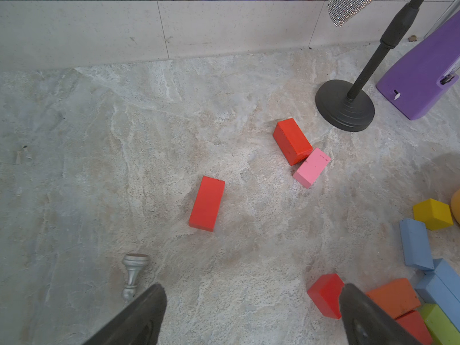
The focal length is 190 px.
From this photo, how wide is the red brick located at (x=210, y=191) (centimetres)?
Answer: Approx. 2.9 cm.
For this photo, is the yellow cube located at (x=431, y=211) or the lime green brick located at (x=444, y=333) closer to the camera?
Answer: The lime green brick.
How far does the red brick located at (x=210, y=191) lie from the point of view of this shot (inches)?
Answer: Approx. 9.2 in.
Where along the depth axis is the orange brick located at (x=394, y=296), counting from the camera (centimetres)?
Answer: Approx. 21.6 cm.
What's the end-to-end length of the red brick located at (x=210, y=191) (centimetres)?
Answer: Approx. 5.8 cm.
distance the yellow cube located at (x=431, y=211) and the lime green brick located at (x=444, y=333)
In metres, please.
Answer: Approx. 0.131 m.
